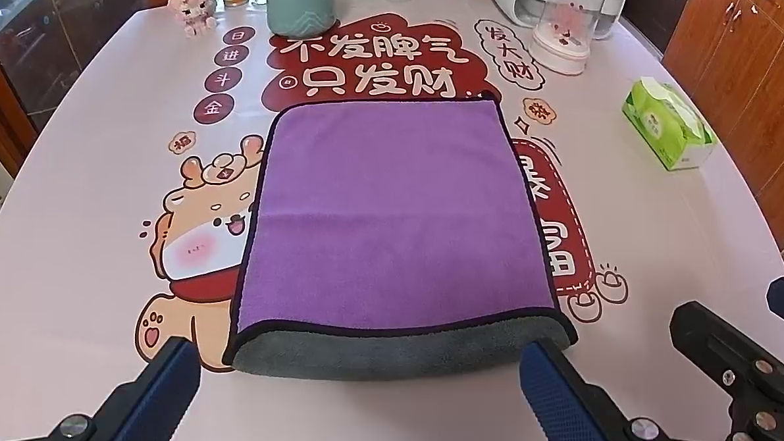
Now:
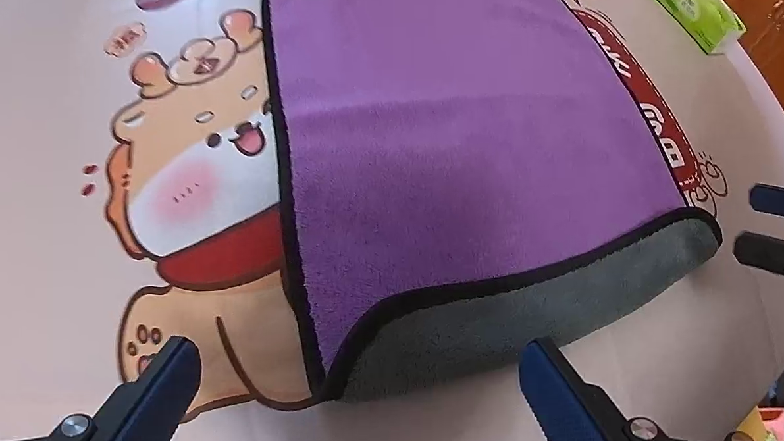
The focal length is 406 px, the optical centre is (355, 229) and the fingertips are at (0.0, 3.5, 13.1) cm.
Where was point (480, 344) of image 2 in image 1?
[321, 360]
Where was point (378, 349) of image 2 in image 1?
[253, 345]
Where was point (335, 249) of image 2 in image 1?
[261, 293]
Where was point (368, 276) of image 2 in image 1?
[273, 311]
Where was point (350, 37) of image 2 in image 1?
[315, 166]
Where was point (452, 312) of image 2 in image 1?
[305, 337]
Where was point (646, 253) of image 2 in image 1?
[483, 335]
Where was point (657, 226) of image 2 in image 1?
[500, 317]
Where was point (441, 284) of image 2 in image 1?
[307, 322]
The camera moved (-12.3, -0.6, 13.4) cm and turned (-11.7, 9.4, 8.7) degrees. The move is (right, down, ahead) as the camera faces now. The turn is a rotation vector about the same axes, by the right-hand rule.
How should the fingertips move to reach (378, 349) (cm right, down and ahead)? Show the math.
Match in image 1: (253, 345)
Lens distortion: small
With the camera's turn undone = (253, 345) rotated by (11.7, -9.4, -8.7) degrees = (198, 282)
Parallax in x = 198 - 378 = -180 px
Pixels from centre = 198 - 355 = -157 px
Depth = (focal length * move right - pixels from centre * move ahead) / parallax = (406 * (-12.3) - (-157) * 13.4) / (-180) = (-4993.8 - (-2103.8)) / (-180) = -2890 / (-180) = 16.1 cm
Right of the camera = (x - centre x) * depth / focal length = (378 - 355) * 16.1 / 406 = 0.9 cm
Down from the camera = (y - centre y) * depth / focal length = (349 - 229) * 16.1 / 406 = 4.8 cm
Offset = (right, down, depth) - fingertips = (0.9, 4.8, 16.1) - (0.0, 3.5, 13.1) = (0.9, 1.3, 3.0) cm
Between the fingers? no
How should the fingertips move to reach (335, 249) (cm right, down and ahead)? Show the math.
Match in image 1: (261, 293)
Lens distortion: small
With the camera's turn undone = (261, 293) rotated by (11.7, -9.4, -8.7) degrees = (194, 230)
Parallax in x = 194 - 335 = -141 px
Pixels from centre = 194 - 355 = -161 px
Depth = (focal length * move right - pixels from centre * move ahead) / parallax = (406 * (-12.3) - (-161) * 13.4) / (-141) = (-4993.8 - (-2157.4)) / (-141) = -2836.4 / (-141) = 20.1 cm
Right of the camera = (x - centre x) * depth / focal length = (335 - 355) * 20.1 / 406 = -1.0 cm
Down from the camera = (y - centre y) * depth / focal length = (249 - 229) * 20.1 / 406 = 1.0 cm
Offset = (right, down, depth) - fingertips = (-1.0, 1.0, 20.1) - (0.0, 3.5, 13.1) = (-1.0, -2.5, 7.0) cm
Between the fingers? no
